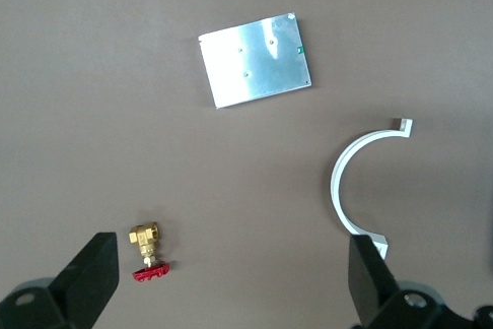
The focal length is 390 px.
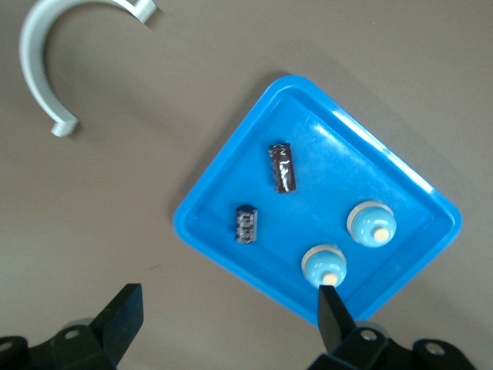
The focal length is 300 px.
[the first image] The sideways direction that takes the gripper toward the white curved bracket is right.
